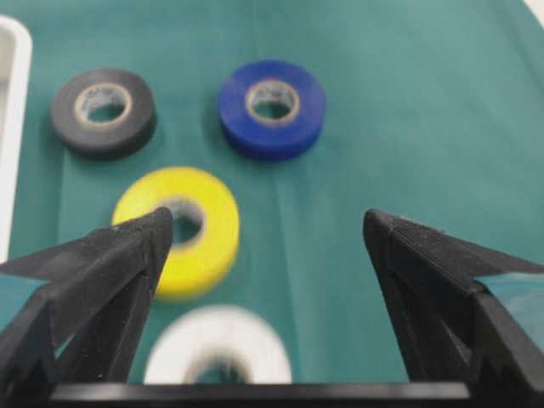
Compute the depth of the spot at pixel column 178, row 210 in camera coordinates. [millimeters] The spot at pixel column 178, row 210 sits about 342 mm away.
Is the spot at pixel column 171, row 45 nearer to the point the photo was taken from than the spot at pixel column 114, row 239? No.
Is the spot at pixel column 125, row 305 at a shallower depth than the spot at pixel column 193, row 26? Yes.
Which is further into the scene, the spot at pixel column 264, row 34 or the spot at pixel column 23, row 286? The spot at pixel column 264, row 34 is further away.
